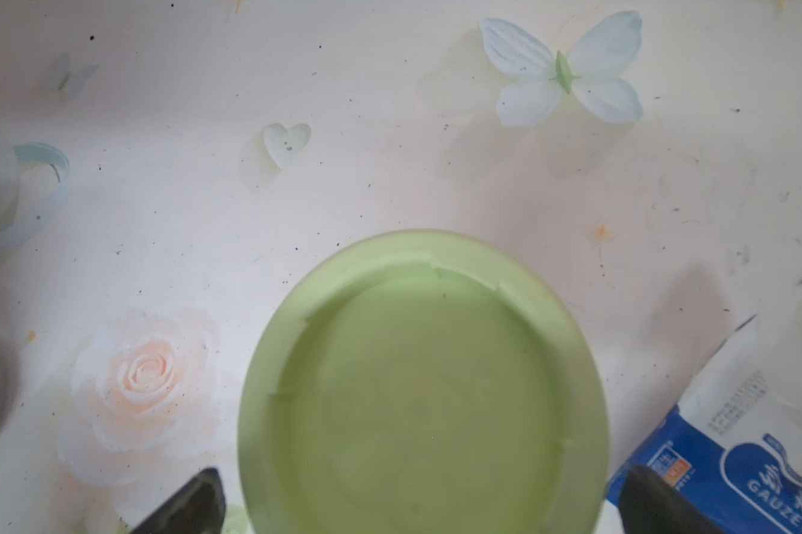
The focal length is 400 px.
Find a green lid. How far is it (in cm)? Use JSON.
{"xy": [422, 431], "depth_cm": 9.1}
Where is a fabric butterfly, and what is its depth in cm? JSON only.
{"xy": [582, 72], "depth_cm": 25.9}
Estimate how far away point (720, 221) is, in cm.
22.2
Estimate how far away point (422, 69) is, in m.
0.27
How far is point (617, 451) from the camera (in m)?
0.20
